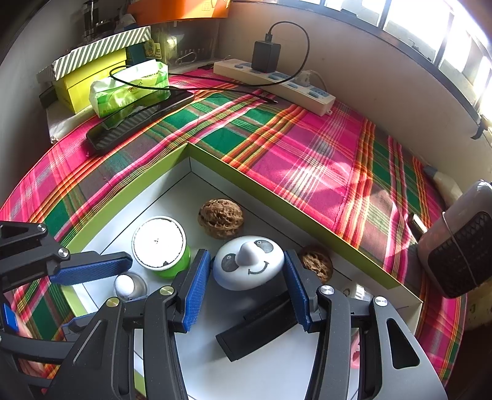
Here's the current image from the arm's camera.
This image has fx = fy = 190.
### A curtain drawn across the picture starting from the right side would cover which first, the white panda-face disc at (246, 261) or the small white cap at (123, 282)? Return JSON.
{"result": "the white panda-face disc"}

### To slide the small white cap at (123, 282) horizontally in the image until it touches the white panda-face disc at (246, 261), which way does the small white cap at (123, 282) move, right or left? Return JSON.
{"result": "right"}

